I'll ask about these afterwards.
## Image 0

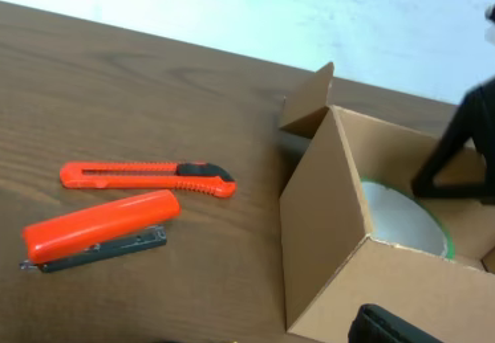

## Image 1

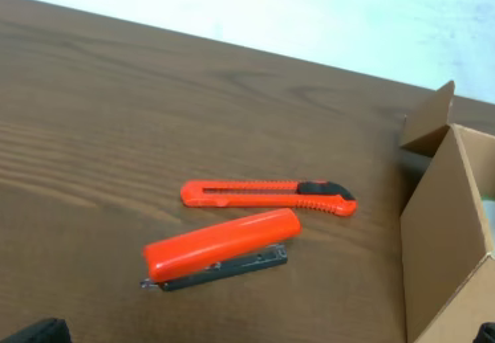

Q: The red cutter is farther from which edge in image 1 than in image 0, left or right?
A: left
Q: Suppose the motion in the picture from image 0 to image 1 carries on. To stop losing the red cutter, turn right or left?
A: right
